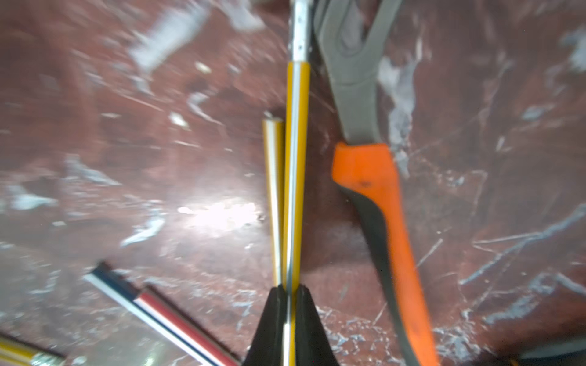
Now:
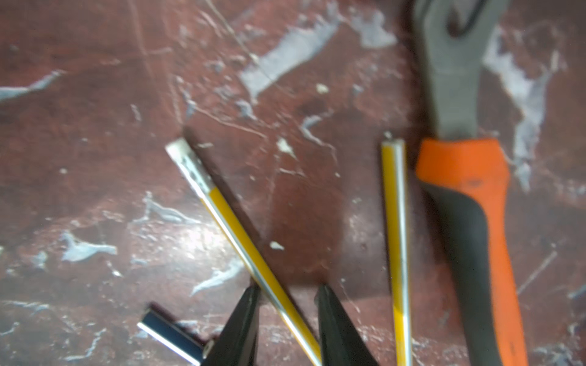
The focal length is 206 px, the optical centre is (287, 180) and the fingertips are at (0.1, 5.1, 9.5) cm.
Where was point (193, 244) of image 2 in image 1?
[117, 203]
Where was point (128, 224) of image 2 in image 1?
[61, 181]
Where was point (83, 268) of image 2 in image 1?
[32, 216]
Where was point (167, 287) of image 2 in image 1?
[100, 239]
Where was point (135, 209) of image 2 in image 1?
[64, 168]
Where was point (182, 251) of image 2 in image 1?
[108, 208]
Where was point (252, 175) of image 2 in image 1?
[154, 145]
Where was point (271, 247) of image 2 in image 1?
[181, 212]
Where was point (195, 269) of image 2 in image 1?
[121, 226]
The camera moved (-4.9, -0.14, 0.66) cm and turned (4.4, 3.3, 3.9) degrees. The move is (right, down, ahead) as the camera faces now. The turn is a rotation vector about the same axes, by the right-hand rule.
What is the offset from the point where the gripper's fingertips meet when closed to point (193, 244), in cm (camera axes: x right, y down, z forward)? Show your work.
In image 1: (117, 203)
Lens distortion: small
With the camera's turn undone = (117, 203) rotated by (-4.4, -3.3, -3.9) degrees = (96, 234)
Shift in x = 96 − 193 = -97 px
Pixels from centre = 96 − 287 = -191 px
Depth = (focal length × move right − pixels from centre × move ahead) / shift = (206 × (-4.9) − (-191) × 0.66) / (-97) = (-1009.4 − (-126.06)) / (-97) = -883.34 / (-97) = 9.1 cm
Right of the camera = (x − centre x) × depth / focal length = (193 − 287) × 9.1 / 206 = -4.2 cm
Down from the camera = (y − centre y) × depth / focal length = (244 − 180) × 9.1 / 206 = 2.8 cm
From the fingertips = (right, down, depth) − fingertips = (-4.2, 2.8, 9.1) − (0.1, 5.1, 9.5) = (-4.3, -2.3, -0.4) cm
Would the fingertips close on that exact spot? no
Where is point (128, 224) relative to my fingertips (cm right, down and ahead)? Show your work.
In image 1: (61, 181)
Lens distortion: small
With the camera's turn undone = (61, 181) rotated by (-4.4, -3.3, -3.9) degrees = (33, 214)
Shift in x = 33 − 128 = -95 px
Pixels from centre = 33 − 287 = -254 px
Depth = (focal length × move right − pixels from centre × move ahead) / shift = (206 × (-4.9) − (-254) × 0.66) / (-95) = (-1009.4 − (-167.64)) / (-95) = -841.76 / (-95) = 8.9 cm
Right of the camera = (x − centre x) × depth / focal length = (128 − 287) × 8.9 / 206 = -6.9 cm
Down from the camera = (y − centre y) × depth / focal length = (224 − 180) × 8.9 / 206 = 1.9 cm
From the fingertips = (right, down, depth) − fingertips = (-6.9, 1.9, 8.9) − (0.1, 5.1, 9.5) = (-7.0, -3.2, -0.6) cm
Would the fingertips close on that exact spot? no
